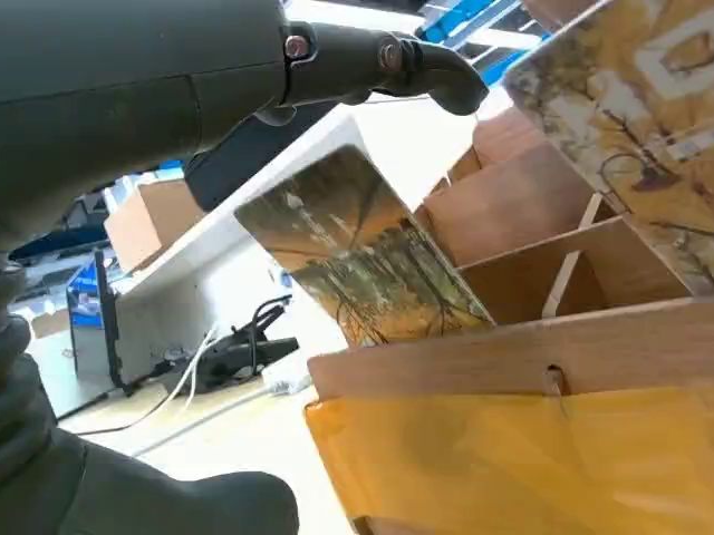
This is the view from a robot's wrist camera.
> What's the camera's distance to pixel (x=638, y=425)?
The camera is 83 millimeters from pixel (x=638, y=425).
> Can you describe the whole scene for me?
Dark gripper fingers extend in from the left, near a wooden structure with compartments and panels printed with tree scenes. Yellow-orange material covers the front of the wood at the lower right. Behind are a pale surface with black and white cables, a cardboard box and bright overhead lights.
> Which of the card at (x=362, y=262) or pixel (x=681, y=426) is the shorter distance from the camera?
Pixel (x=681, y=426), it seems.
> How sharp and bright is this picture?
It is somewhat soft, with the pale surfaces and overhead lights looking very bright and washed out.
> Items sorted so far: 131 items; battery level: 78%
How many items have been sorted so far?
So far, 131 items have been sorted.
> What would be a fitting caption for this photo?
A dark robotic hand reaches over a wooden compartment unit with printed picture panels.
